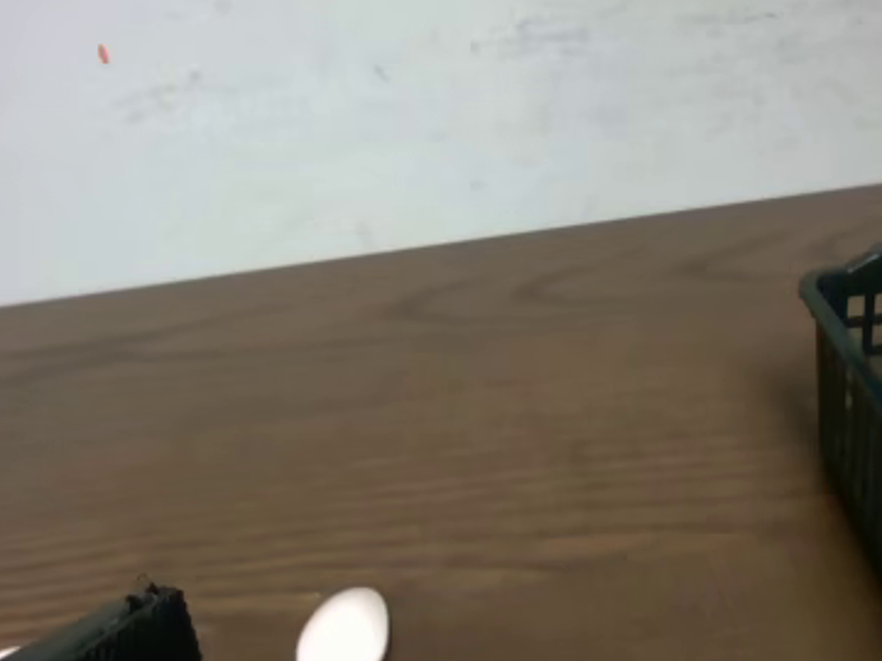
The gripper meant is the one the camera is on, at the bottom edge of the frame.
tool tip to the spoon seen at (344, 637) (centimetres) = 22.7
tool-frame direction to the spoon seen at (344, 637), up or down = down
